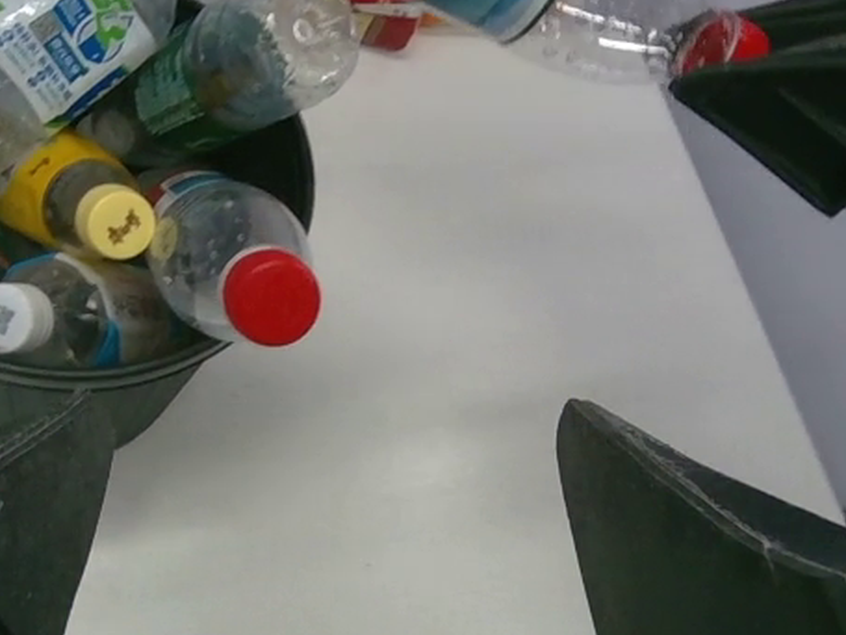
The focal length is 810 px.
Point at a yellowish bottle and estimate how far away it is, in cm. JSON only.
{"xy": [69, 201], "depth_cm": 35.0}
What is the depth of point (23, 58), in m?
0.37
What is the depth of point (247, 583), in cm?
60.1
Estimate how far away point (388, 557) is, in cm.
64.6
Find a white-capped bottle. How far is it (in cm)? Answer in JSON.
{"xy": [41, 43], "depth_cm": 36.9}
